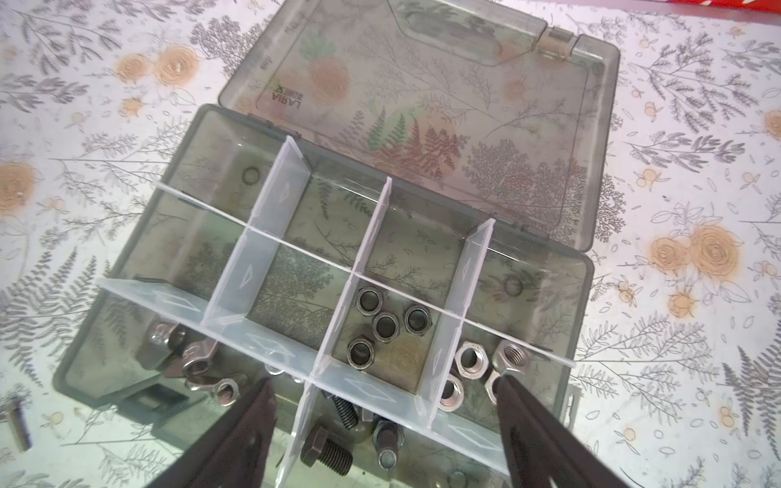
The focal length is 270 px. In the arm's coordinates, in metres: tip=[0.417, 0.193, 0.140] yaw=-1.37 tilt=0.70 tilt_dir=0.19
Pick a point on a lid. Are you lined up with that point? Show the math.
Lid: at (457, 94)
Where the gripper would land, going straight down: (385, 347)
Offset right in the picture ≈ 0.065 m
Offset up in the picture ≈ 0.212 m
Picture right, in the arm's axes = (cos(yaw), sin(yaw)) = (cos(-1.37), sin(-1.37)) = (0.199, -0.980)
Picture up, in the arm's axes = (-sin(yaw), cos(yaw)) = (0.980, 0.199)
Move = offset right × picture right + offset up × picture up = 0.065 × (0.199, -0.980) + 0.212 × (0.980, 0.199) = (0.221, -0.022) m
Target = tip + move = (0.417, 0.193) + (0.221, -0.022) = (0.638, 0.171) m
Length of the move = √(0.221² + (-0.022)²) = 0.222 m
Lined up (within 0.02 m)? 0.222 ≥ 0.02, so no
